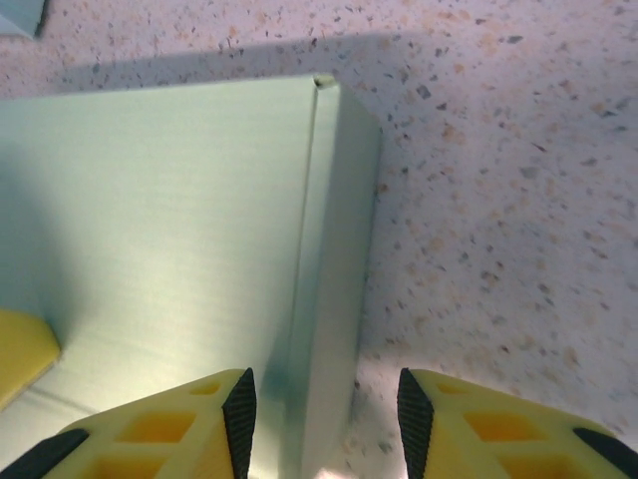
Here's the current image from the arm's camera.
What would it take, sideways and vertically, for the arm to point at the box at x=184, y=232, in mm?
left: 40 and up: 26

